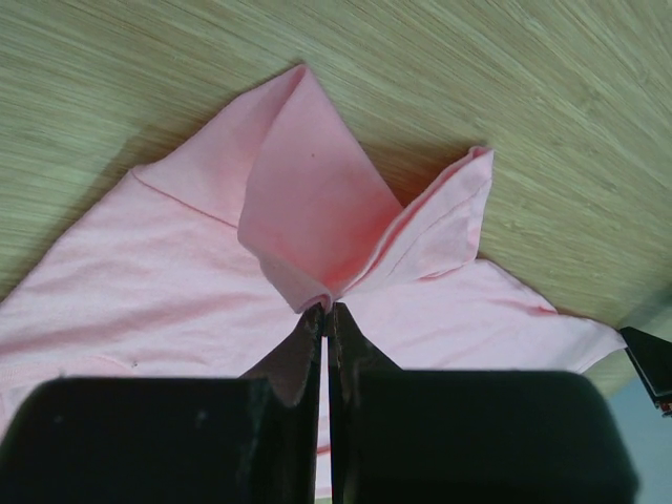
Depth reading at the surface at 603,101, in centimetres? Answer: The surface at 603,101 sits 22.4 centimetres from the camera.
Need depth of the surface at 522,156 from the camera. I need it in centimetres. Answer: Looking through the camera, the surface at 522,156 is about 22.9 centimetres away.
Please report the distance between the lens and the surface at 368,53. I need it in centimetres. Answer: The camera is separated from the surface at 368,53 by 15.8 centimetres.
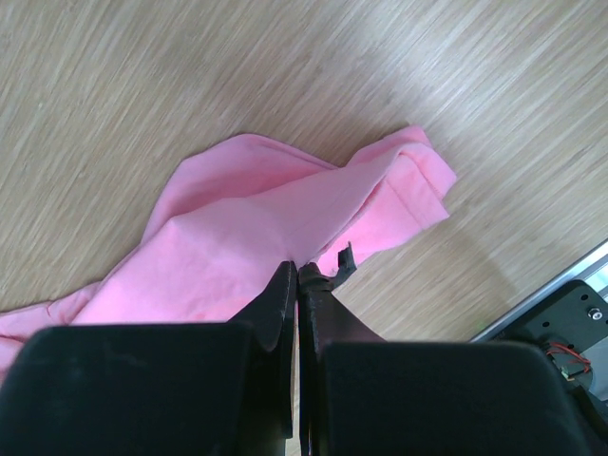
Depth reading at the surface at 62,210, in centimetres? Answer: The surface at 62,210 sits 31.6 centimetres from the camera.
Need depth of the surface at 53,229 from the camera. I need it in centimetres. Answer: Looking through the camera, the surface at 53,229 is about 32.4 centimetres away.
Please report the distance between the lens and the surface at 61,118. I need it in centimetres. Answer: The camera is separated from the surface at 61,118 by 28.4 centimetres.
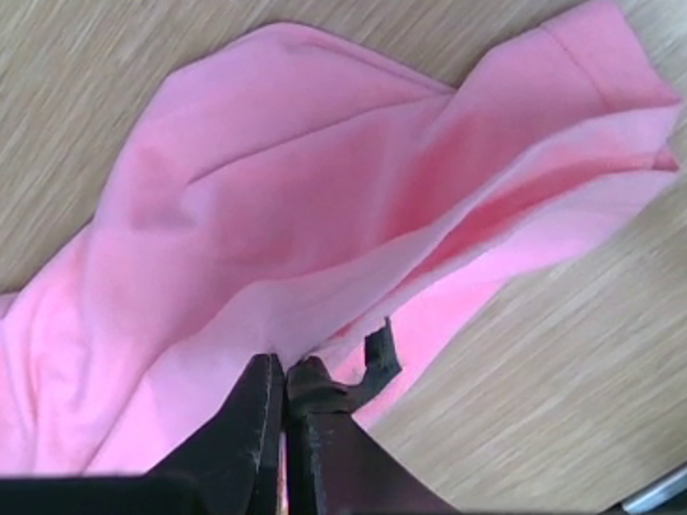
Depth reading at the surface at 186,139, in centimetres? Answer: The surface at 186,139 sits 33.7 centimetres from the camera.
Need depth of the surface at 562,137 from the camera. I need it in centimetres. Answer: Looking through the camera, the surface at 562,137 is about 29.8 centimetres away.
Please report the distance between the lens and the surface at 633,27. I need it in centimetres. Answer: The camera is separated from the surface at 633,27 by 29.7 centimetres.
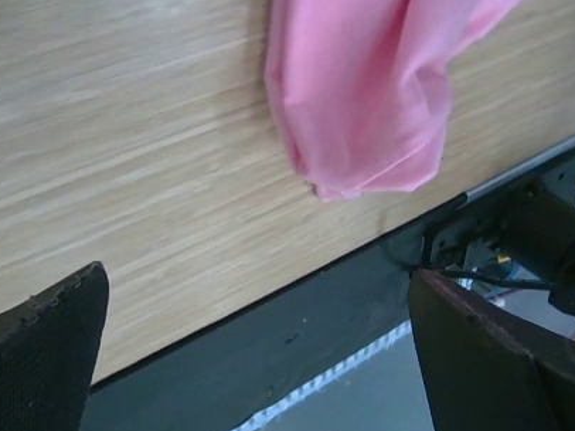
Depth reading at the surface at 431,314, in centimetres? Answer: The surface at 431,314 sits 13.2 centimetres from the camera.
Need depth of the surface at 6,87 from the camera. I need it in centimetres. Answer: Looking through the camera, the surface at 6,87 is about 19.8 centimetres away.
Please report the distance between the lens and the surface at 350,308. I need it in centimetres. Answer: The camera is separated from the surface at 350,308 by 41.1 centimetres.
